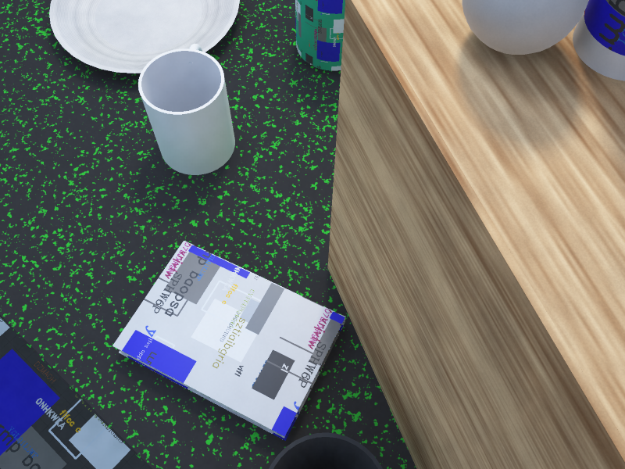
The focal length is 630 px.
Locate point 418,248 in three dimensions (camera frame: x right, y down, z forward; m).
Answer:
(0.060, 0.008, 0.354)

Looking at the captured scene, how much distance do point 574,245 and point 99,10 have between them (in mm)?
720

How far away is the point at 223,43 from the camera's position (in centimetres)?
77.9

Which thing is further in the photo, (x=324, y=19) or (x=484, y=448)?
(x=324, y=19)

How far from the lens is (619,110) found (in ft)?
0.965

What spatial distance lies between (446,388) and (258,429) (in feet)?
0.756

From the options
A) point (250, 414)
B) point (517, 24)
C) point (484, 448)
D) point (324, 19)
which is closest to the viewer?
point (517, 24)

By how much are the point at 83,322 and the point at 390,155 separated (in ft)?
1.287

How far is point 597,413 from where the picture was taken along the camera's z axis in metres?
0.228

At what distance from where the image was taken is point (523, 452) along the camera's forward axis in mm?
306

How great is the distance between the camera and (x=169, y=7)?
31.57 inches

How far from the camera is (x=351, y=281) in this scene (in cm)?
54.8

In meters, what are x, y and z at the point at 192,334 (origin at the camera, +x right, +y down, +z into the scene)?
(-0.111, 0.092, 0.580)

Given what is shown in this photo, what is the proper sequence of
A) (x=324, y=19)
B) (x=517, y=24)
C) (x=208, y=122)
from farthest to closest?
(x=324, y=19)
(x=208, y=122)
(x=517, y=24)

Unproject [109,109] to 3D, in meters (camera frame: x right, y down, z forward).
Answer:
(-0.236, -0.146, 0.730)

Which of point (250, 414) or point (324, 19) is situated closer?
point (250, 414)

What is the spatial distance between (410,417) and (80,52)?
0.562m

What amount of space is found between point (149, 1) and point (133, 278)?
1.272 ft

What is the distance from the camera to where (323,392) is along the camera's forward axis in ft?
1.892

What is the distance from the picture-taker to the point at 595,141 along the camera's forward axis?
286 millimetres

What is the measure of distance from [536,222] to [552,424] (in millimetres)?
86

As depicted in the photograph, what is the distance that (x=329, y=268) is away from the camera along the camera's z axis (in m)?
0.629
